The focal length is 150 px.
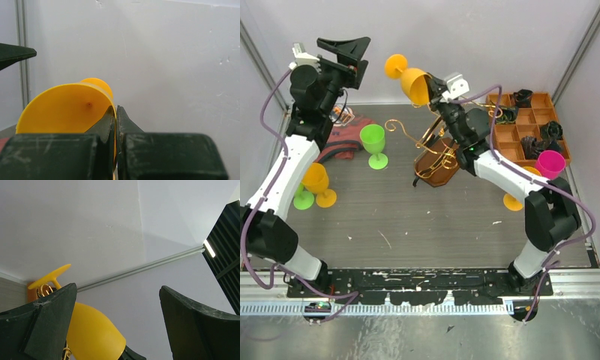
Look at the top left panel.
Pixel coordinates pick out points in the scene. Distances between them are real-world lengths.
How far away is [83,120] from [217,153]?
151 millimetres

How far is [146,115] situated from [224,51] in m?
0.28

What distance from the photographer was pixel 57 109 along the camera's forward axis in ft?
0.45

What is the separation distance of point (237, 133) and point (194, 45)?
0.838ft

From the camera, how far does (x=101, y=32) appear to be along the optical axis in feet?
1.59

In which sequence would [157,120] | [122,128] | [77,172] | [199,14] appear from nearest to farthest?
[77,172], [122,128], [199,14], [157,120]

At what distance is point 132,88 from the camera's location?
19.17 inches

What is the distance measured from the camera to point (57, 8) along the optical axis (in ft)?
1.78

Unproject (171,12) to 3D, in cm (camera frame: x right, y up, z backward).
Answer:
(14.0, 20.9, -38.3)

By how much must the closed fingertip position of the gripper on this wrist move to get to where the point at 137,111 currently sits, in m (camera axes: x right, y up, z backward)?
(0.069, -0.051, -0.350)

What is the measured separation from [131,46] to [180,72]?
16.3cm

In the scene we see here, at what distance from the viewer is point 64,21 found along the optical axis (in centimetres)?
54.3

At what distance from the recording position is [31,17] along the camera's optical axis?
0.61 meters

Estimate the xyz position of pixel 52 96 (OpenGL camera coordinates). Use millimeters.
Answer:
(-55, -4, -124)

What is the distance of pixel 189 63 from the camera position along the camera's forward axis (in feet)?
1.29

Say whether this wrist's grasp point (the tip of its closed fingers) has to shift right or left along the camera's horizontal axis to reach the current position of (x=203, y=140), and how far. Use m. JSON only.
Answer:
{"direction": "right", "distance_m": 0.022}

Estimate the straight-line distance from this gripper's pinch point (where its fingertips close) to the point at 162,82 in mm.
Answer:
322

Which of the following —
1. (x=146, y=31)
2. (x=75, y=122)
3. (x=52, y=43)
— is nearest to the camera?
(x=75, y=122)

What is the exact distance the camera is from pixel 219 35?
1.147ft

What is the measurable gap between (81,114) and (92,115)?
1.3 centimetres

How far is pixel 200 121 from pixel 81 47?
460 millimetres

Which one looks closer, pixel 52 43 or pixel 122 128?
pixel 122 128

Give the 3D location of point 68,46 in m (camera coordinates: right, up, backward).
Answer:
(-0.190, 0.174, -0.563)

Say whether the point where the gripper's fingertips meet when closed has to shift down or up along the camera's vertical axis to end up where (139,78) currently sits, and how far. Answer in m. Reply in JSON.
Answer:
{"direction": "up", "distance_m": 0.059}

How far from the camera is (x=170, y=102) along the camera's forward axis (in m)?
0.44

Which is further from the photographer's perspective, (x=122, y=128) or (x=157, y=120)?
(x=157, y=120)

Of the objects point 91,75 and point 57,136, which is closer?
point 57,136
